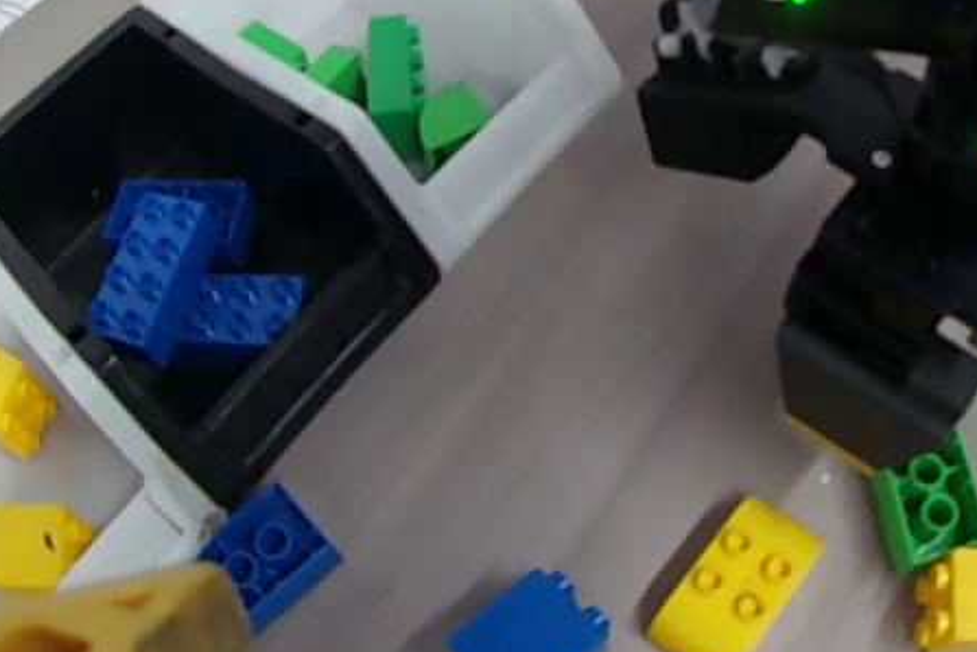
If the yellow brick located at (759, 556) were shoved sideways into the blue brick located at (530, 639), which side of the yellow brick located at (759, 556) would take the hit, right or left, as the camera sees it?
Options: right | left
left
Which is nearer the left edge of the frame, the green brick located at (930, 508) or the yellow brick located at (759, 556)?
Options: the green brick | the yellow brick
the yellow brick
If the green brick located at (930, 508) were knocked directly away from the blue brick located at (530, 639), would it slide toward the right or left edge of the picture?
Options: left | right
right
